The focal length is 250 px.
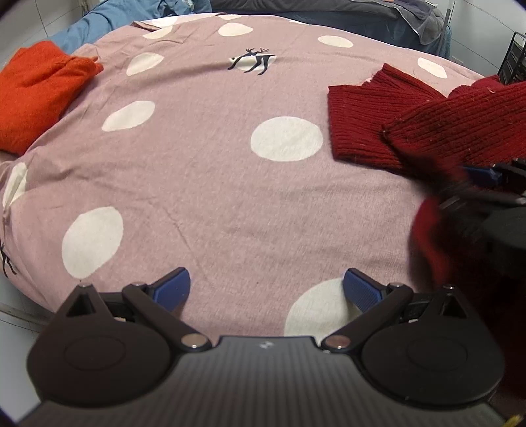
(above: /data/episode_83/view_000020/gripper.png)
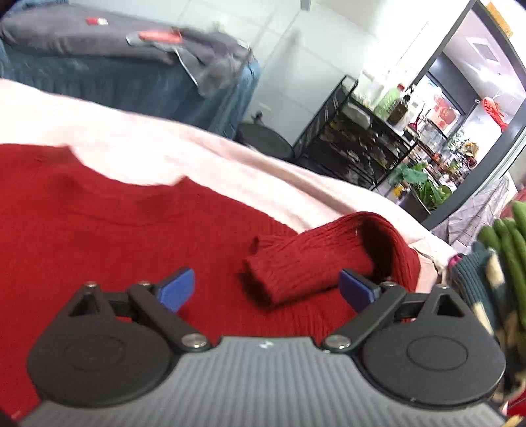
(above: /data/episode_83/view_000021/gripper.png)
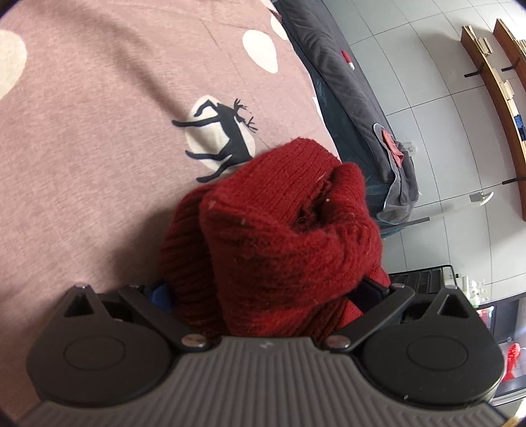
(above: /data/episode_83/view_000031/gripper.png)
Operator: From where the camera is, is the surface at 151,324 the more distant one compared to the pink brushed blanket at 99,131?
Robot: no
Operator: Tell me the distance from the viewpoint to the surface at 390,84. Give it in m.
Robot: 1.167 m
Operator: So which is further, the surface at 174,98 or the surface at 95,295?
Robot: the surface at 174,98
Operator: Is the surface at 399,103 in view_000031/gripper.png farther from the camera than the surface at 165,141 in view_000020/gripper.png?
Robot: yes
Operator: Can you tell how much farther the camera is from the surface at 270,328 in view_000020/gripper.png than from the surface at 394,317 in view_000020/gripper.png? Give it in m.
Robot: 0.058 m
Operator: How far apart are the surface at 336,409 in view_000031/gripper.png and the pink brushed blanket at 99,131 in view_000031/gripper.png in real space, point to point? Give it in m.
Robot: 0.150 m
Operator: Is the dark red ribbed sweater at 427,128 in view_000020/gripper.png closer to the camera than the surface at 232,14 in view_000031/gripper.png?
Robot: yes
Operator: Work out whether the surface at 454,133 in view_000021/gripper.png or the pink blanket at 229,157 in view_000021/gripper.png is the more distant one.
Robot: the surface at 454,133 in view_000021/gripper.png
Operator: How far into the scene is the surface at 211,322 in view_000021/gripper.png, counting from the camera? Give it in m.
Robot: 0.158 m
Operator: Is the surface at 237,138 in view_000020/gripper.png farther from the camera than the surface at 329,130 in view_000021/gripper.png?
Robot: no
